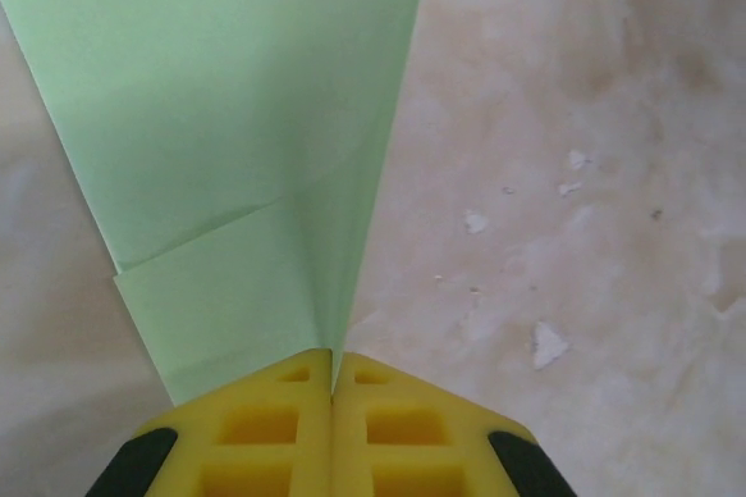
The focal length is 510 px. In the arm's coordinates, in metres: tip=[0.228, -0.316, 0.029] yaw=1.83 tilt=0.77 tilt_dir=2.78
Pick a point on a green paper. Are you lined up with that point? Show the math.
Green paper: at (213, 30)
Where the gripper would land if lowered vertically: (295, 364)
Gap right in the image ≈ -0.021 m
Gap up in the image ≈ 0.069 m
Image right, in the arm's axes = (cos(yaw), sin(yaw)) = (cos(1.83), sin(1.83)) = (-0.256, 0.967)
Image up, in the arm's axes = (-sin(yaw), cos(yaw)) = (-0.967, -0.256)
Move = gap right × image right + gap up × image up = -0.021 × (-0.256, 0.967) + 0.069 × (-0.967, -0.256) = (-0.061, -0.038) m
New position = tip + move = (0.228, -0.316) + (-0.061, -0.038) = (0.167, -0.354) m
Distance to move = √((-0.061)² + (-0.038)²) = 0.072 m
Lined up (within 0.02 m)? 0.072 ≥ 0.02, so no
